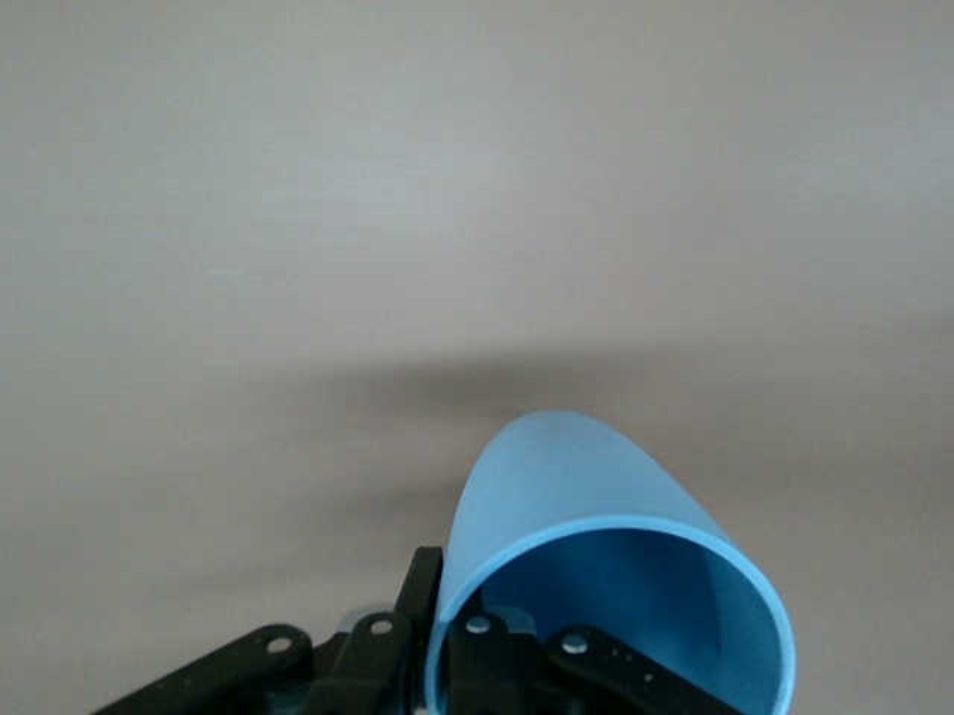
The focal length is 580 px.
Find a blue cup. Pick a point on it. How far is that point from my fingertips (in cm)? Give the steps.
Where the fingertips would meet: at (445, 582), depth ~ 16.4 cm
Blue cup: at (561, 562), depth ~ 21.0 cm
Forward = object depth - fingertip depth = 21.0 - 16.4 = 4.6 cm
Right of the fingertips ~ 3.9 cm
Down from the fingertips ~ 1.0 cm
Total distance = sqrt(forward**2 + right**2 + down**2) = sqrt(4.6**2 + 3.9**2 + 1.0**2) = 6.1 cm
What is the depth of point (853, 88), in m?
0.273
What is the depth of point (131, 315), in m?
0.268
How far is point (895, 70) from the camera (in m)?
0.273
